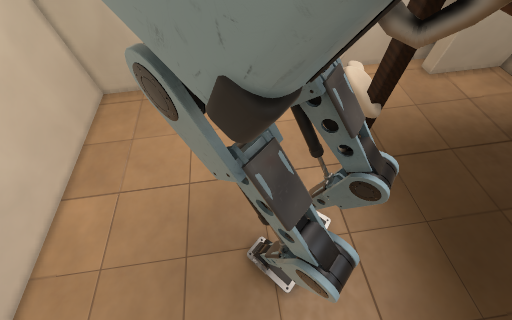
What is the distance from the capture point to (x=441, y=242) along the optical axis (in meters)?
0.827

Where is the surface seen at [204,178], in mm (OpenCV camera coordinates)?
(-242, 87, 1021)

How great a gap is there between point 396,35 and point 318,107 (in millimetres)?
308

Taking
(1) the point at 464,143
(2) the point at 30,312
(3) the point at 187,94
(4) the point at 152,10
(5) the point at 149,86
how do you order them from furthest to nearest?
(1) the point at 464,143 > (2) the point at 30,312 > (5) the point at 149,86 > (3) the point at 187,94 > (4) the point at 152,10

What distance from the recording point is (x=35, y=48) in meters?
0.954

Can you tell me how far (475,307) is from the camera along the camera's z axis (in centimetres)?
71.2

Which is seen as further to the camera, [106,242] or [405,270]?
[106,242]

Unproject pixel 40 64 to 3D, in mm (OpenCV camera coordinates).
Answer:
(-961, -426, 969)

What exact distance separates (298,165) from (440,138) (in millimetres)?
749

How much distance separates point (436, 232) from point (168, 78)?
3.531ft

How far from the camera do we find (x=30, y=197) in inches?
33.43

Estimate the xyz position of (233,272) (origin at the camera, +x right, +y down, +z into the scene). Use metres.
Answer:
(-0.082, 0.411, 0.794)

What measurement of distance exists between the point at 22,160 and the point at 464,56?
229.2cm

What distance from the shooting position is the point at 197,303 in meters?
0.745

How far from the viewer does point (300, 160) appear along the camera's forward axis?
41.69 inches

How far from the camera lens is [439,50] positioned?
1296 millimetres

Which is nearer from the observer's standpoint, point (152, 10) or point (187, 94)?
point (152, 10)

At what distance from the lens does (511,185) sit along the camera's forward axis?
0.948 m

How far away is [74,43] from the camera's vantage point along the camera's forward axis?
1134mm

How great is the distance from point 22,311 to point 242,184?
1010 millimetres

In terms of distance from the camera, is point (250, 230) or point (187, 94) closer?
point (187, 94)

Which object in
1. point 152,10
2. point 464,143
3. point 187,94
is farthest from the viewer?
point 464,143

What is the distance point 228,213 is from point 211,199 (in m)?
0.103
